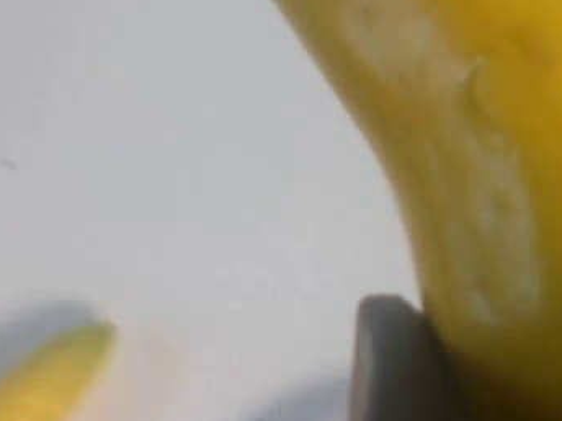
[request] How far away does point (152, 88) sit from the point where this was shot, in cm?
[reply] It's about 47.6 centimetres away.
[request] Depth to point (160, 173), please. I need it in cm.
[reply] Estimated at 46.4 centimetres.
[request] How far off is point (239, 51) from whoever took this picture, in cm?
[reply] The camera is 48.9 centimetres from point (239, 51).
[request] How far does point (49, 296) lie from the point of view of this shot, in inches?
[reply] Approximately 17.3 inches.
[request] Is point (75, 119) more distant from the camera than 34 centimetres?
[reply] yes
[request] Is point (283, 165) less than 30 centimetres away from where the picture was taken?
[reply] no
